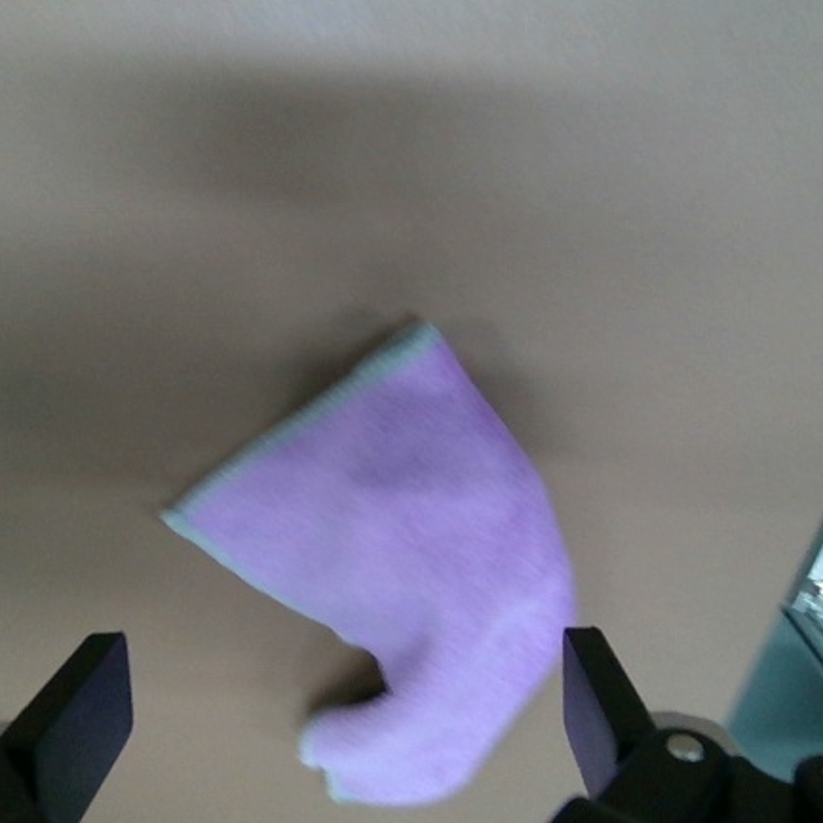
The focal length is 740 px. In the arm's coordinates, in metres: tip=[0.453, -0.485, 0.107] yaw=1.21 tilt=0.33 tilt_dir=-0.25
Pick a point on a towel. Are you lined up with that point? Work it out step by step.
Towel: pixel (386, 512)
Where the gripper would land: (351, 409)
Error right in the image: about 0.012 m
Error up in the image: about -0.041 m
Image right, in the arm's axes = (cos(yaw), sin(yaw)) = (cos(1.21), sin(1.21)) = (0.353, 0.936)
Image up, in the arm's axes = (-sin(yaw), cos(yaw)) = (-0.936, 0.353)
Move = error right * image right + error up * image up = 0.012 * (0.353, 0.936) + (-0.041) * (-0.936, 0.353) = (0.043, -0.003) m
Target = tip + move = (0.453, -0.485) + (0.043, -0.003) = (0.496, -0.488) m
Distance to move = sqrt(0.043^2 + (-0.003)^2) = 0.043 m
Lined up (within 0.02 m)? 0.043 >= 0.02, so no
